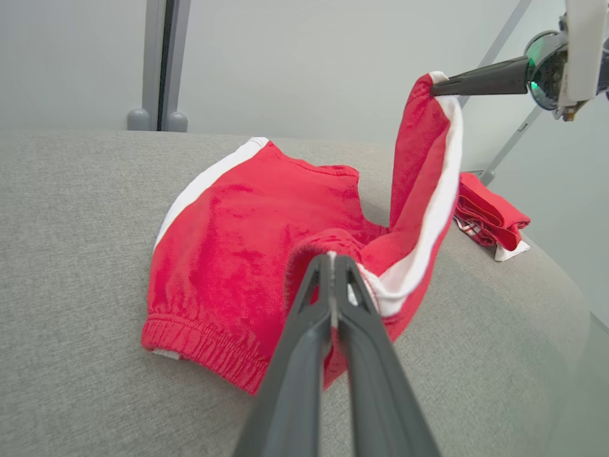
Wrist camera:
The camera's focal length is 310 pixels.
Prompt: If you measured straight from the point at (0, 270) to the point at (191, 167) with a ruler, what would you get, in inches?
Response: Approx. 7.1 in

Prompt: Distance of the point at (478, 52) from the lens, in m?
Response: Approx. 1.043 m

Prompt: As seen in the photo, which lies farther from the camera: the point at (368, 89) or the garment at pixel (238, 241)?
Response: The point at (368, 89)

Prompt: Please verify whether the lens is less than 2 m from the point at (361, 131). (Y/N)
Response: Y

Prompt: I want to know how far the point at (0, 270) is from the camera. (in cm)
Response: Approx. 19.5 cm

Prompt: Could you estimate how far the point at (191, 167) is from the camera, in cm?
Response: Approx. 34.0 cm

